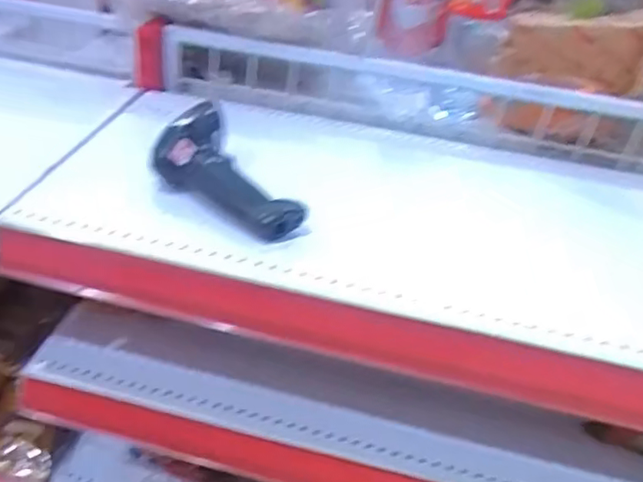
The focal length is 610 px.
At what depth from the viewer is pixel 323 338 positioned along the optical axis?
0.467m

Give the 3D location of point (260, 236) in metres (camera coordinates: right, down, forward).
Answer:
(-0.052, -0.003, 0.503)

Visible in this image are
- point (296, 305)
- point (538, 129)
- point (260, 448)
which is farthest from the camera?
point (538, 129)

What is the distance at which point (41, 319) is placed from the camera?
0.841 metres

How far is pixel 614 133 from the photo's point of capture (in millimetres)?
730

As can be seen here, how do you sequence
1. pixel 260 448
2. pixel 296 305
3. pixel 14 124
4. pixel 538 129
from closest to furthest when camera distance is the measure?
pixel 296 305 < pixel 260 448 < pixel 14 124 < pixel 538 129

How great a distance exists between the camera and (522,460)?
588 mm

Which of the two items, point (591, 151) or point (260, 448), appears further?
point (591, 151)

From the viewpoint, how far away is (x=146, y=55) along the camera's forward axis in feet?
2.609

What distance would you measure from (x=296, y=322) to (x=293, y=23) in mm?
401

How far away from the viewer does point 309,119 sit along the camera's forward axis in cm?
77.0

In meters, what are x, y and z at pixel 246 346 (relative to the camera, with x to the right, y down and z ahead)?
(-0.082, 0.114, 0.648)

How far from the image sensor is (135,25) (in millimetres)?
766

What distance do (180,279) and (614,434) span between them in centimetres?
44.0

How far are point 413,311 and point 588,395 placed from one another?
0.133m

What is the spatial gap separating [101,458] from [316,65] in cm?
55.2

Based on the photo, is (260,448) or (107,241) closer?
(107,241)

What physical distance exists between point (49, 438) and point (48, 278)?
1.117 feet

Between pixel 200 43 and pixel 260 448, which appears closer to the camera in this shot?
pixel 260 448

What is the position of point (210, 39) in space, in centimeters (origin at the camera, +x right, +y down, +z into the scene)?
(-14.0, -25.3, 75.2)

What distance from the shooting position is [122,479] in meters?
0.705

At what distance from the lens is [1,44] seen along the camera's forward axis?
83.3 centimetres

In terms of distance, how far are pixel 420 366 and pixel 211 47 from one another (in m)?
0.499
